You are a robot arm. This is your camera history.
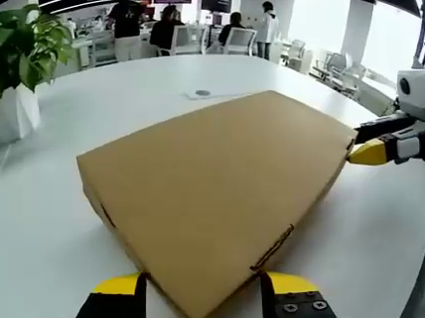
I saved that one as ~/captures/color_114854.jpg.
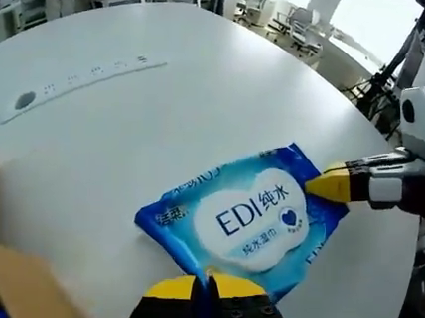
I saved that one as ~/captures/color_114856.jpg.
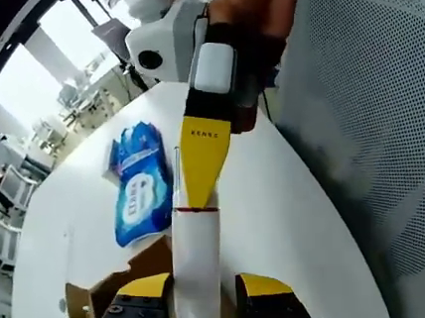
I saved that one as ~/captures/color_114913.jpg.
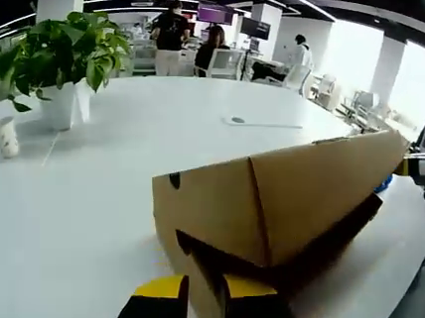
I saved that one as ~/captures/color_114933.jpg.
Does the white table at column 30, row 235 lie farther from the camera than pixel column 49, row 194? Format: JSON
{"value": false}
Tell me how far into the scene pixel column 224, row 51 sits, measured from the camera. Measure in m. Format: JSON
{"value_m": 2.52}
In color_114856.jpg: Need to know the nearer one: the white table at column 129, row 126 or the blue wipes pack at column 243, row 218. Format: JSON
{"value": "blue wipes pack"}
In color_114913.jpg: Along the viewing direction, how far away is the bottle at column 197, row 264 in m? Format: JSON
{"value_m": 0.10}
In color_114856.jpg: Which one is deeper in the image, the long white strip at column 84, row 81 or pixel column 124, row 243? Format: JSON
{"value": "long white strip at column 84, row 81"}
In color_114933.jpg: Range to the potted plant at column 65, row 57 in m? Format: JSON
{"value_m": 0.32}
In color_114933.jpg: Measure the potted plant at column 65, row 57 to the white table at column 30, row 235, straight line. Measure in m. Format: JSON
{"value_m": 0.35}
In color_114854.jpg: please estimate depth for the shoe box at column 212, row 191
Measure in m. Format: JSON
{"value_m": 0.14}
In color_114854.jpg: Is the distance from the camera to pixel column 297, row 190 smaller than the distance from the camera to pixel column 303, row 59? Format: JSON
{"value": true}
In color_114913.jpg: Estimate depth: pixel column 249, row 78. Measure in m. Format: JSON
{"value_m": 0.13}
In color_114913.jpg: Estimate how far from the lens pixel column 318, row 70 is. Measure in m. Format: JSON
{"value_m": 0.23}
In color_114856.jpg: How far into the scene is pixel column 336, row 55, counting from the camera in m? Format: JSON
{"value_m": 1.60}
